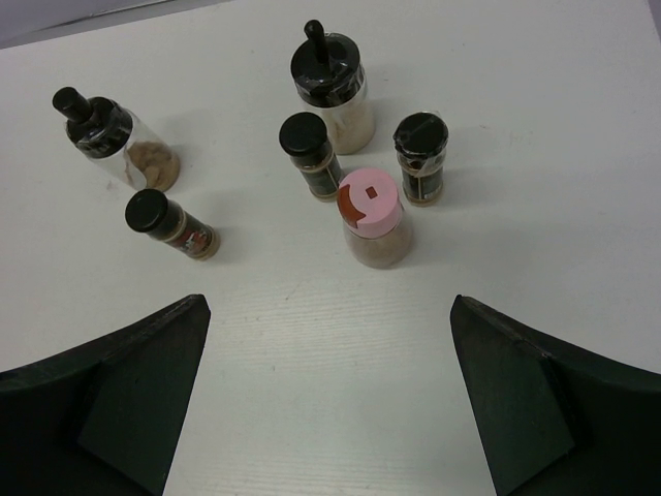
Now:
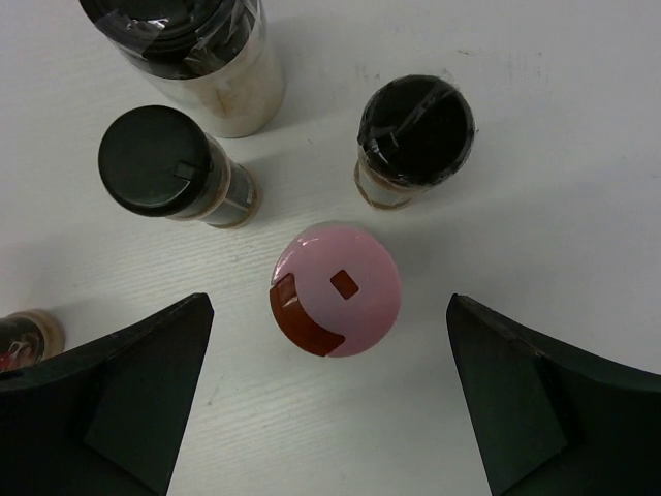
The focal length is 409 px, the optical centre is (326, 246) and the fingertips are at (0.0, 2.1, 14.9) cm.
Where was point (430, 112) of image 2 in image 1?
[427, 127]
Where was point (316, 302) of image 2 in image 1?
[357, 198]
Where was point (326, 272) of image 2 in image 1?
[364, 186]
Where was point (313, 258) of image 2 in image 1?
[359, 179]
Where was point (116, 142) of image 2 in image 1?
[288, 123]
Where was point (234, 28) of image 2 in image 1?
[350, 87]
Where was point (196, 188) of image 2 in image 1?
[317, 147]
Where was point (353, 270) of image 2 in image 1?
[376, 186]
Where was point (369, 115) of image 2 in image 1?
[399, 126]
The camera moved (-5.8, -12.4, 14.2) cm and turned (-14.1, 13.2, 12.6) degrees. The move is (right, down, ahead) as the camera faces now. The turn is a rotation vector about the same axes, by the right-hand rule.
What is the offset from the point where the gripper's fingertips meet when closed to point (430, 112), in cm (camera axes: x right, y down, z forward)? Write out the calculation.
In image 1: (427, 127)
Lens distortion: small
Corrected for the turn = (427, 127) rotated by (14.1, -13.2, -12.6) degrees = (295, 1)
Parallax in x = 295 - 430 = -135 px
Pixels from centre = 295 - 326 = -31 px
Depth = (focal length × move right - pixels from centre × move ahead) / parallax = (409 × (-5.8) - (-31) × 14.2) / (-135) = (-2372.2 - (-440.2)) / (-135) = -1932 / (-135) = 14.3 cm
Right of the camera = (x - centre x) × depth / focal length = (430 - 326) × 14.3 / 409 = 3.6 cm
Down from the camera = (y - centre y) × depth / focal length = (112 - 246) × 14.3 / 409 = -4.7 cm
From the fingertips = (right, down, depth) - fingertips = (3.6, -4.7, 14.3) - (0.0, 2.1, 14.9) = (3.6, -6.8, -0.6) cm
Between the fingers? no
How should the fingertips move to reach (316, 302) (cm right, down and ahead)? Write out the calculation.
In image 1: (357, 198)
Lens distortion: small
Corrected for the turn = (357, 198) rotated by (14.1, -13.2, -12.6) degrees = (238, 94)
Parallax in y = 94 - 302 = -208 px
Pixels from centre = 94 - 246 = -152 px
Depth = (focal length × move down - pixels from centre × move ahead) / parallax = (409 × (-12.4) - (-152) × 14.2) / (-208) = (-5071.6 - (-2158.4)) / (-208) = -2913.2 / (-208) = 14.0 cm
Right of the camera = (x - centre x) × depth / focal length = (316 - 326) × 14.0 / 409 = -0.3 cm
Down from the camera = (y - centre y) × depth / focal length = (302 - 246) × 14.0 / 409 = 1.9 cm
From the fingertips = (right, down, depth) - fingertips = (-0.3, 1.9, 14.0) - (0.0, 2.1, 14.9) = (-0.3, -0.2, -0.9) cm
Between the fingers? yes
